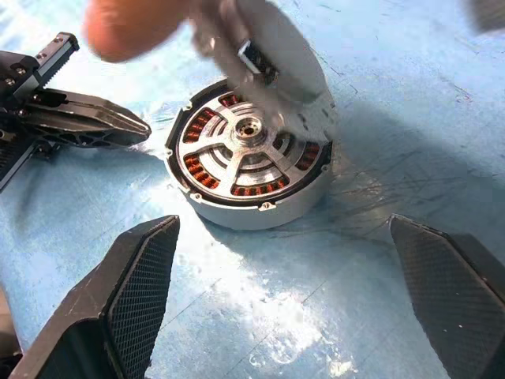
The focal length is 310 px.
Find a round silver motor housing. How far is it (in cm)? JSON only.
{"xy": [248, 177], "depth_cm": 16.1}
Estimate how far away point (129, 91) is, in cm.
25.0
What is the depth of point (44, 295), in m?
0.173
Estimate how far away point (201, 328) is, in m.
0.152
